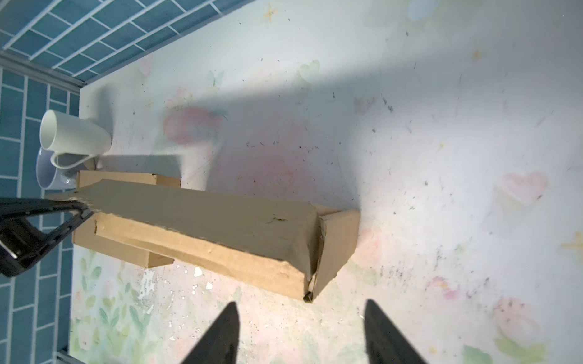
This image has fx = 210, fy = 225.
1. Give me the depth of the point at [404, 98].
about 10.8 in
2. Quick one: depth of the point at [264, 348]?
about 12.7 in
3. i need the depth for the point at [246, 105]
about 15.1 in
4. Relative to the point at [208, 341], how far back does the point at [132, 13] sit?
about 15.5 in
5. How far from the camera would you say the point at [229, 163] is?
about 15.3 in
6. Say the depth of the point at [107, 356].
about 19.6 in
